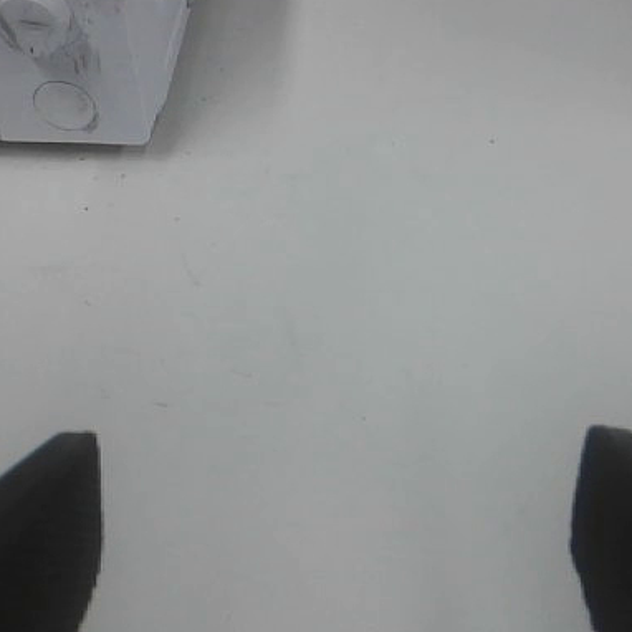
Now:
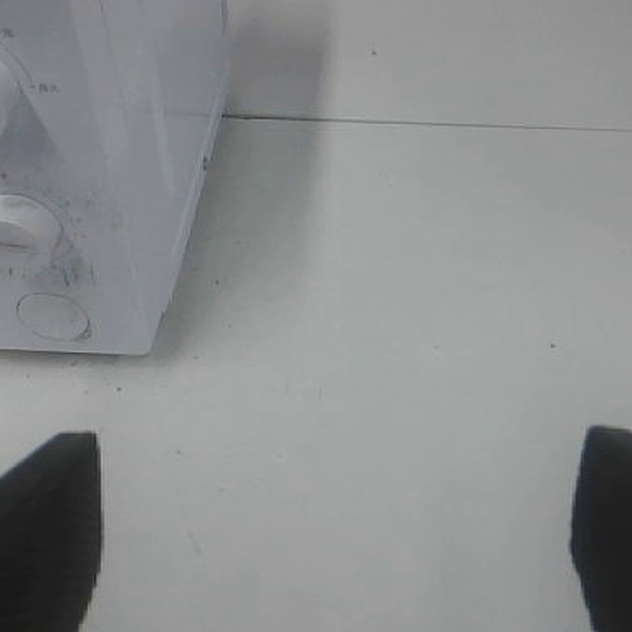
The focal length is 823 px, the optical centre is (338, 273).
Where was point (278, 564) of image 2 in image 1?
[261, 292]
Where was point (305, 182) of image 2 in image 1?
[279, 22]
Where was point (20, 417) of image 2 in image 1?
[39, 196]
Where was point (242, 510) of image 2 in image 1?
[230, 257]
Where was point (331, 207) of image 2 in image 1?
[303, 41]
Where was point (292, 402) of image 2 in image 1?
[270, 184]
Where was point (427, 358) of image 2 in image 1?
[385, 152]
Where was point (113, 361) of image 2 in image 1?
[116, 156]
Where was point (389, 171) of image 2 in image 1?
[355, 13]
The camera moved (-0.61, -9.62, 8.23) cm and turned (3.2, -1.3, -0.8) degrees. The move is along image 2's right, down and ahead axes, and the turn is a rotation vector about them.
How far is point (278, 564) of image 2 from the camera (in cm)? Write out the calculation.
Match in image 1: (261, 292)
Lens distortion: small
With the camera's turn undone = (261, 292) rotated by (-3.2, 1.3, 0.8) degrees = (279, 337)
Shift in y = 337 - 564 = -227 px
Pixels from centre = 337 - 273 = 64 px
Depth = (focal length * move down - pixels from centre * move ahead) / shift = (823 * (-9.62) - 64 * 8.23) / (-227) = (-7917.26 - 526.72) / (-227) = -8443.98 / (-227) = 37.2 cm
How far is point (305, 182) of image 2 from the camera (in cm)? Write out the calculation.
Match in image 1: (279, 22)
Lens distortion: small
With the camera's turn undone = (279, 22) rotated by (-3.2, 1.3, 0.8) degrees = (302, 71)
Shift in y = 71 - 182 = -111 px
Pixels from centre = 71 - 273 = -202 px
Depth = (focal length * move down - pixels from centre * move ahead) / shift = (823 * (-9.62) - (-202) * 8.23) / (-111) = (-7917.26 - (-1662.46)) / (-111) = -6254.8 / (-111) = 56.3 cm
